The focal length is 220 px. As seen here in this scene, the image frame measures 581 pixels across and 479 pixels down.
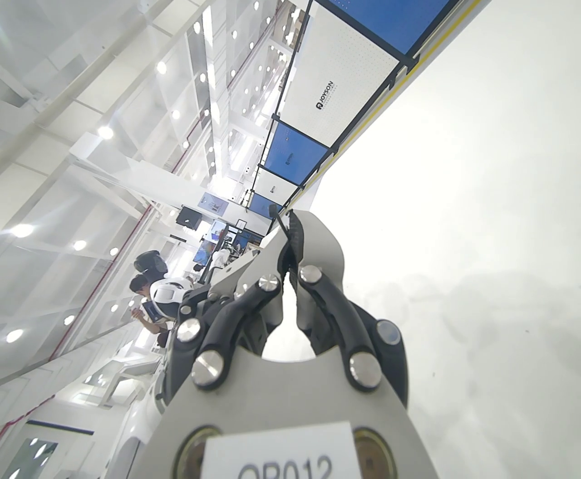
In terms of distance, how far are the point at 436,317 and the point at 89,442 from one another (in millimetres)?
7467

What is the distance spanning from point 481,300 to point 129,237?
6.96 meters

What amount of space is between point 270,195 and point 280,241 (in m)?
4.89

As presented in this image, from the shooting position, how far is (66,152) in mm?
3658

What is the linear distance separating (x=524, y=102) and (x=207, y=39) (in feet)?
20.81

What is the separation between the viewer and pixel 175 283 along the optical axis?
1.49m

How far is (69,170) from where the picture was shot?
3867 mm

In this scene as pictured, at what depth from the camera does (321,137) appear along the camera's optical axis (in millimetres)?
3055

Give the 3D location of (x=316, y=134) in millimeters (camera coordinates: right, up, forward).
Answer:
(343, 1386, 3044)

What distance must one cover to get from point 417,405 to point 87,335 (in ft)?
26.27

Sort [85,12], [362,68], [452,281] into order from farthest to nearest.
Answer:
1. [85,12]
2. [362,68]
3. [452,281]

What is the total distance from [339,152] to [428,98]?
2.84 m

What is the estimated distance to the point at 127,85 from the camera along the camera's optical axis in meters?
3.89

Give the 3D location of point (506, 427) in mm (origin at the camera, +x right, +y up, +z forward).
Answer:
(108, -102, 102)

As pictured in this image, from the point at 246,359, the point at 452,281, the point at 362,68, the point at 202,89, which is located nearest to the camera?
the point at 246,359

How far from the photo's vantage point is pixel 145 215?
5.48 meters

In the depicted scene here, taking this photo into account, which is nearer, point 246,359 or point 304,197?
point 246,359

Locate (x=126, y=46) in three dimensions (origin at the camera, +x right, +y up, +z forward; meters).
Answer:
(-3.218, 3.494, 3.856)

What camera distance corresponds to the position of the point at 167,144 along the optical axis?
5292mm

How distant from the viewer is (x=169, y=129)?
5.15 m

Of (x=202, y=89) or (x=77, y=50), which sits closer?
(x=77, y=50)

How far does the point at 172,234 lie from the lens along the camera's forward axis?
5.84 metres
